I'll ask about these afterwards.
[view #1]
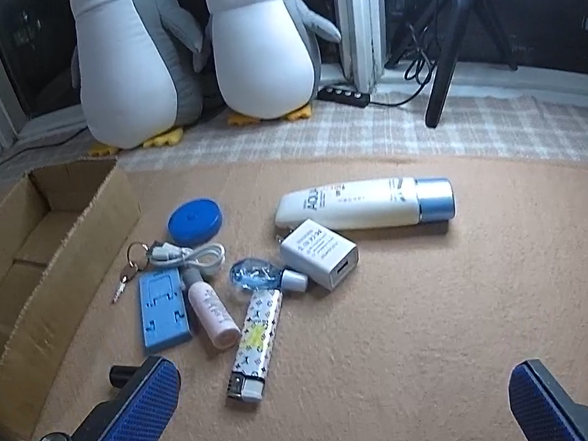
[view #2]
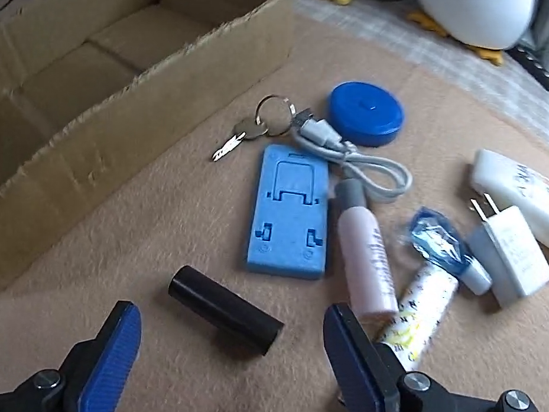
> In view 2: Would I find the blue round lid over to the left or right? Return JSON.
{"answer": "right"}
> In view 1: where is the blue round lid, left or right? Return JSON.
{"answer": "left"}
